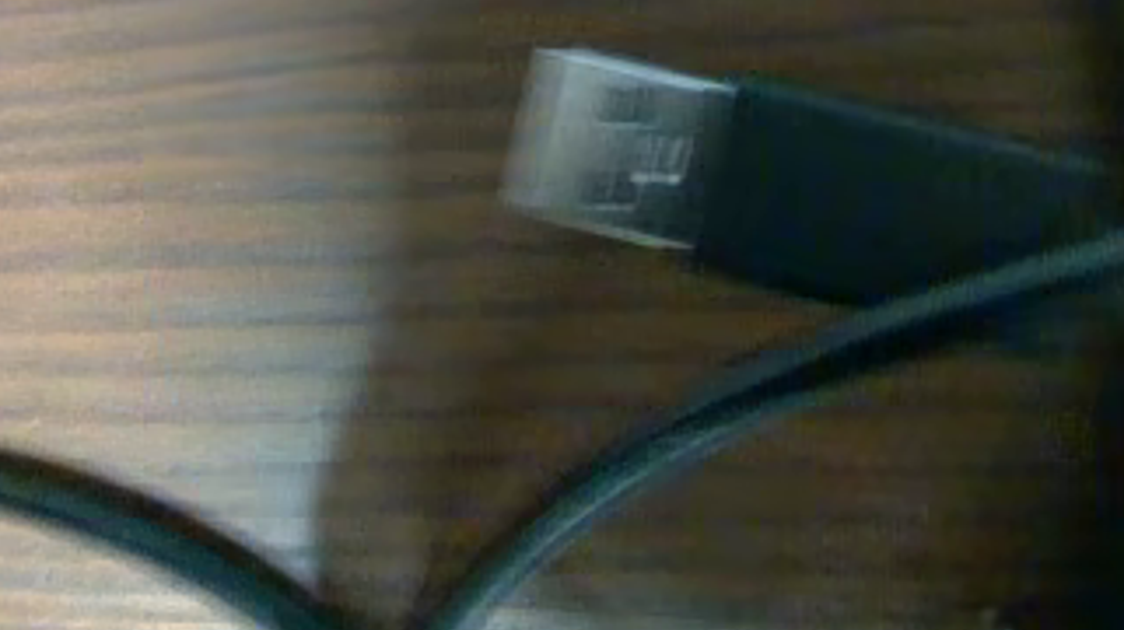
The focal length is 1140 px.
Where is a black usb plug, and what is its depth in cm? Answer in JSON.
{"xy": [838, 201], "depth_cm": 9.0}
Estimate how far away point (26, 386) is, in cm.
10.9
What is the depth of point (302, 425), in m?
0.104
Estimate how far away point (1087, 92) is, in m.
0.086
